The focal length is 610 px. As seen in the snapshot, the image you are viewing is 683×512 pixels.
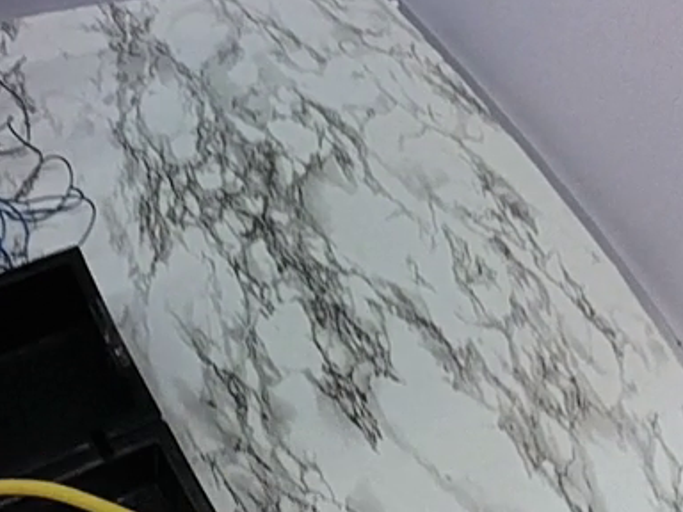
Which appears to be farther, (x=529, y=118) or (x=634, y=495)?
(x=529, y=118)

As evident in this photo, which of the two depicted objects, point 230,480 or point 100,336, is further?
point 230,480

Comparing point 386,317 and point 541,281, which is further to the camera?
point 541,281

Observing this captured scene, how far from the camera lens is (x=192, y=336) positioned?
413 mm

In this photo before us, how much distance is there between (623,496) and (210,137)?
1.509 ft

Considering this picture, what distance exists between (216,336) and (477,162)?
0.33 m

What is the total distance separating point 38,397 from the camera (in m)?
0.35

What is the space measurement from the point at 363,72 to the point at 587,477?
460mm

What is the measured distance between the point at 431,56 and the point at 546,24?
0.15m

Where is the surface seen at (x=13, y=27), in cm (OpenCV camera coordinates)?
(-34.8, -24.5, 55.8)

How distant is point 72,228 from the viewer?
1.434ft

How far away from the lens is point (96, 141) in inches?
19.45

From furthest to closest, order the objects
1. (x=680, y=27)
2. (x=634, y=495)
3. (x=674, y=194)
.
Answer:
(x=674, y=194)
(x=680, y=27)
(x=634, y=495)

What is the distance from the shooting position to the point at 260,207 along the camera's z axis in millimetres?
496

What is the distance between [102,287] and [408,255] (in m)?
0.24

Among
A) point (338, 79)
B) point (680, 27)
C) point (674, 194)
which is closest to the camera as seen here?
point (680, 27)

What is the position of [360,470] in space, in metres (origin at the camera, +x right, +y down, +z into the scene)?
(0.013, 0.141, 0.388)

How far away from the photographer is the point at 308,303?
1.492ft

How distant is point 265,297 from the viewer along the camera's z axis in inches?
17.63

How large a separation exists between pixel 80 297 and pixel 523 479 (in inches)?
12.81

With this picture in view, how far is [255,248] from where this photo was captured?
472 millimetres

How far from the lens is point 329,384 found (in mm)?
418

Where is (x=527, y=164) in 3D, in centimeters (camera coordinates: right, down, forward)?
(19.7, -9.6, 62.4)
